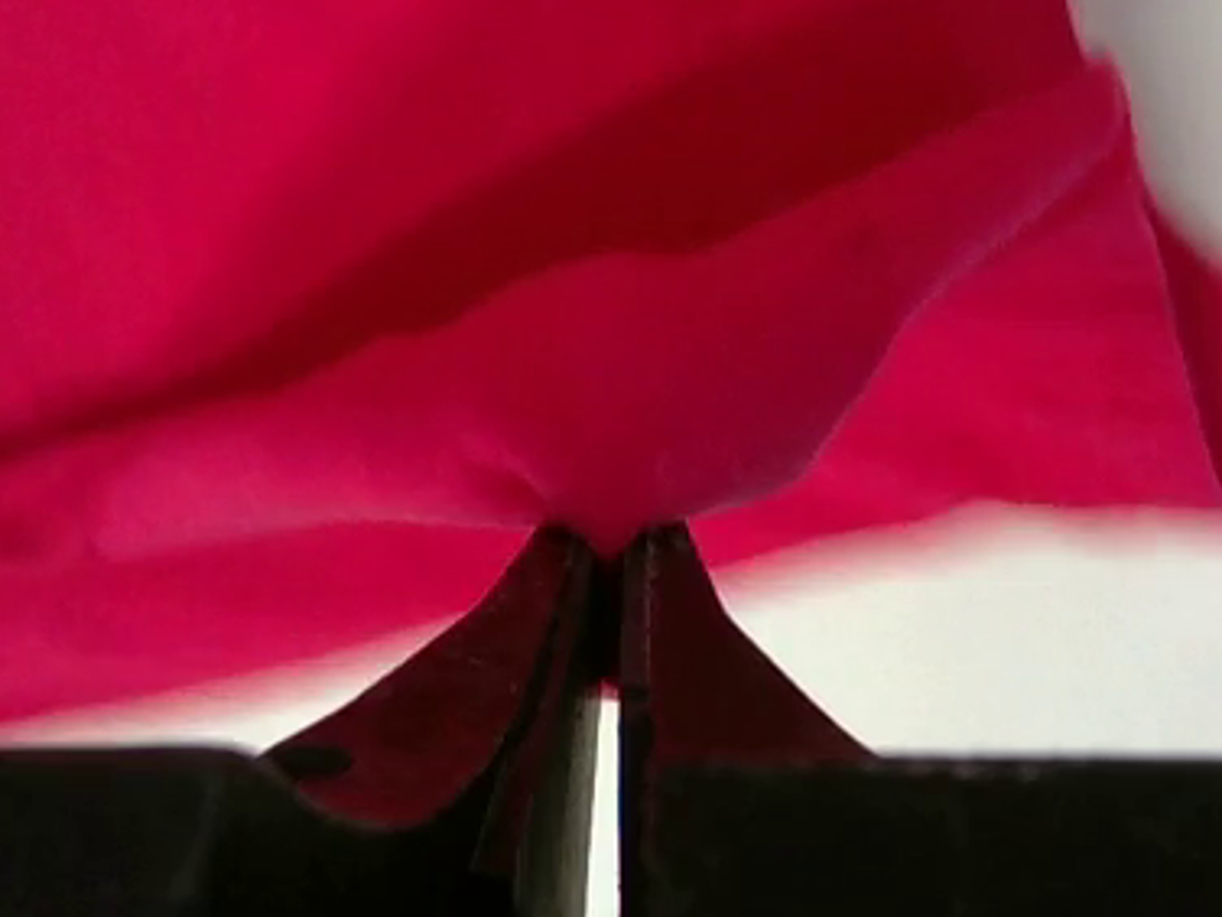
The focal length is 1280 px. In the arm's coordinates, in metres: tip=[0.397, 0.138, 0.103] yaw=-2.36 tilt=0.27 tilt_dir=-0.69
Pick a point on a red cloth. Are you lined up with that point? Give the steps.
Red cloth: at (271, 102)
Spot straight below the gripper: (652, 184)
Offset right in the image ≈ -0.064 m
Offset up in the image ≈ 0.017 m
Image right, in the arm's axes = (cos(yaw), sin(yaw)) = (cos(-2.36), sin(-2.36)) = (-0.710, -0.704)
Image up, in the arm's axes = (-sin(yaw), cos(yaw)) = (0.704, -0.710)
Move = offset right × image right + offset up × image up = -0.064 × (-0.710, -0.704) + 0.017 × (0.704, -0.710) = (0.057, 0.033) m
Goal = tip + move = (0.397, 0.138) + (0.057, 0.033) = (0.454, 0.171) m
Distance to move = √(0.057² + 0.033²) = 0.066 m
Lined up (within 0.02 m)? 0.066 ≥ 0.02, so no
